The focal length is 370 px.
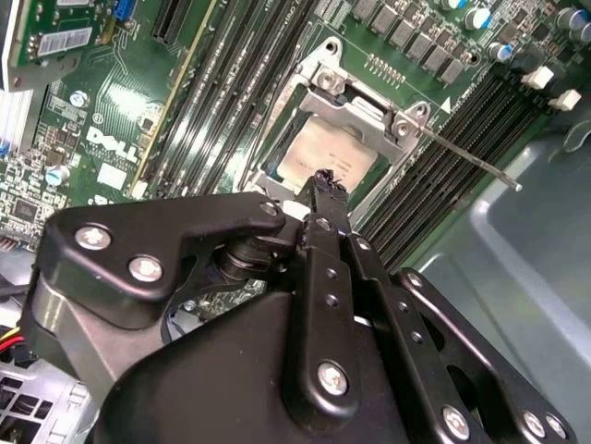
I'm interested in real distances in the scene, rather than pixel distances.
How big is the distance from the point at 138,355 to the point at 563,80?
204 mm

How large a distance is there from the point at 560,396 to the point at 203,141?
188mm

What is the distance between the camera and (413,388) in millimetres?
71

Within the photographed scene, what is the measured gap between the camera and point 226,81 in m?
0.174

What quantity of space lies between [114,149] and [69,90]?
0.033 metres

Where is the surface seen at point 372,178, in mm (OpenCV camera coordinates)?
(43, -23, 203)

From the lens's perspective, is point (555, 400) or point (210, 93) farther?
point (210, 93)

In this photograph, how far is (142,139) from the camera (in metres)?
0.188

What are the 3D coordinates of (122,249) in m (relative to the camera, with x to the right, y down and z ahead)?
(-0.033, 0.006, 0.070)

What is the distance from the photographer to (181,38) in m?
0.165

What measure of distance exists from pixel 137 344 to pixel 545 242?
0.180 metres

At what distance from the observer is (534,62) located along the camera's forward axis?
16.0cm

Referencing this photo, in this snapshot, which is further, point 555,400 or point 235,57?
point 235,57

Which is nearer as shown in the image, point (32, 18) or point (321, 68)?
point (32, 18)

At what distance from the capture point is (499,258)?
7.31 inches

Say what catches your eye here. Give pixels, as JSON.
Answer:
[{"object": "loose-looking locking lever", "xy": [463, 155]}]

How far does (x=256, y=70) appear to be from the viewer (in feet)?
0.566

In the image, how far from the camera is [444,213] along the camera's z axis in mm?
215
